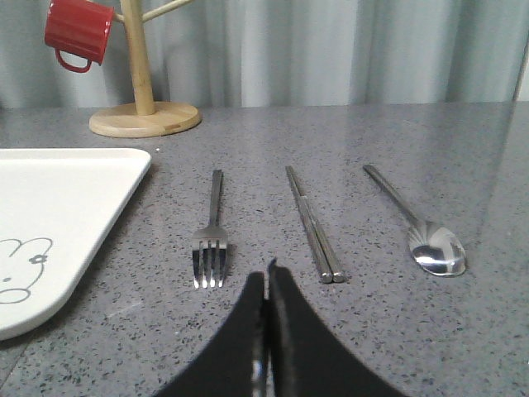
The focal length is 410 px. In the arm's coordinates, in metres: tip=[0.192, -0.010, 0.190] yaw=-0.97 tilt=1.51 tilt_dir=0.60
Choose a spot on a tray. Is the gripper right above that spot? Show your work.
Tray: pixel (64, 196)
Going straight down, the gripper lands: below the image
Gap right in the image ~ -0.183 m
Gap up in the image ~ 0.237 m
Image right, in the arm's axes = (cos(yaw), sin(yaw)) = (cos(-0.97), sin(-0.97)) = (0.565, -0.825)
Image up, in the arm's axes = (-sin(yaw), cos(yaw)) = (0.825, 0.565)
Move = gap right * image right + gap up * image up = -0.183 * (0.565, -0.825) + 0.237 * (0.825, 0.565) = (0.092, 0.285) m
New position = tip + move = (0.192, -0.010) + (0.092, 0.285) = (0.284, 0.275) m
Distance to move = sqrt(0.092**2 + 0.285**2) = 0.299 m
Lined up (within 0.02 m)? 0.299 >= 0.02, so no
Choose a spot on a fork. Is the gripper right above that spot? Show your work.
Fork: pixel (208, 240)
Going straight down, the gripper lands: below the image
Gap right in the image ~ -0.043 m
Gap up in the image ~ 0.142 m
Image right, in the arm's axes = (cos(yaw), sin(yaw)) = (cos(-0.97), sin(-0.97)) = (0.565, -0.825)
Image up, in the arm's axes = (-sin(yaw), cos(yaw)) = (0.825, 0.565)
Move = gap right * image right + gap up * image up = -0.043 * (0.565, -0.825) + 0.142 * (0.825, 0.565) = (0.093, 0.116) m
New position = tip + move = (0.192, -0.010) + (0.093, 0.116) = (0.285, 0.106) m
Distance to move = sqrt(0.093**2 + 0.116**2) = 0.149 m
Lined up (within 0.02 m)? 0.149 >= 0.02, so no
